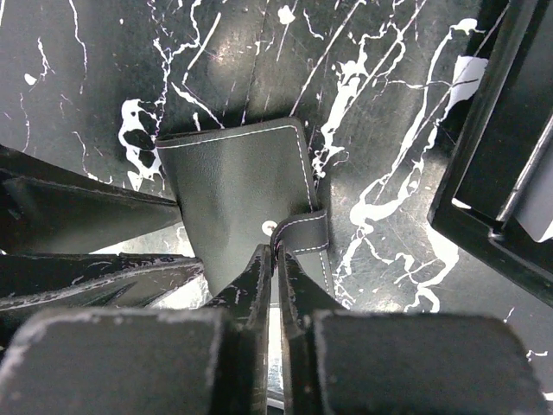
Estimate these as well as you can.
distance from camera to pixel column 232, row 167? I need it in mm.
170 millimeters or so.
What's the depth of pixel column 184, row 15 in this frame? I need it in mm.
146 millimeters, roughly.
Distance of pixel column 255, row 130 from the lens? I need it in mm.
Depth: 161 millimeters.
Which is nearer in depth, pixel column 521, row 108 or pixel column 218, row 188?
Pixel column 521, row 108 is closer to the camera.
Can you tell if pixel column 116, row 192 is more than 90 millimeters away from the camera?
yes
